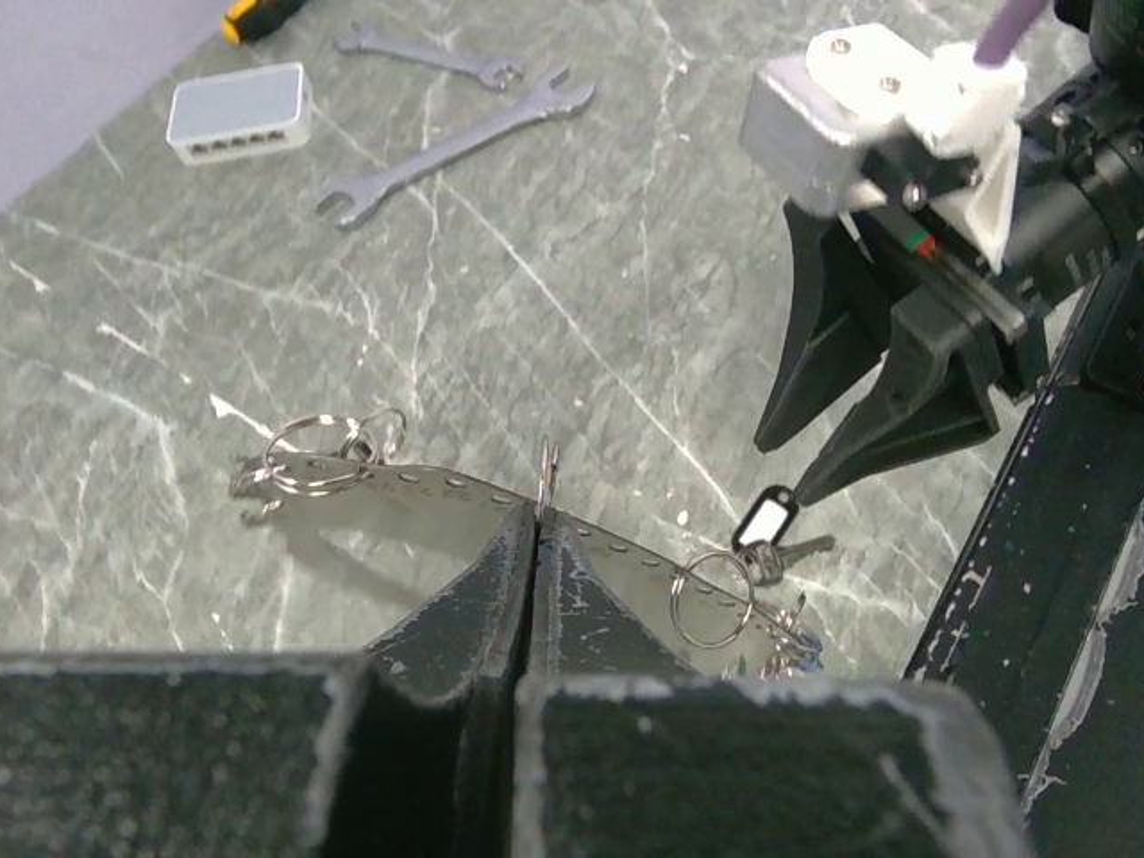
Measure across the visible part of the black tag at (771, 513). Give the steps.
True span: about 3.7 cm
Edge pixels: (752, 543), (788, 490)
Apparent span = sqrt((788 - 752)^2 + (543 - 490)^2) = 64 px
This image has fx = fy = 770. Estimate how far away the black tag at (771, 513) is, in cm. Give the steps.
Distance from the camera = focal length * true span / apparent span = 770 * 3.7 / 64 = 44.5 cm
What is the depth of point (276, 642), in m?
0.415
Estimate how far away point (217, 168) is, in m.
0.588
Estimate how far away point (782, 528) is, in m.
0.414
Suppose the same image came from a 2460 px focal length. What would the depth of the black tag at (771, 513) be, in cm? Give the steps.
Distance from the camera = focal length * true span / apparent span = 2460 * 3.7 / 64 = 142.2 cm
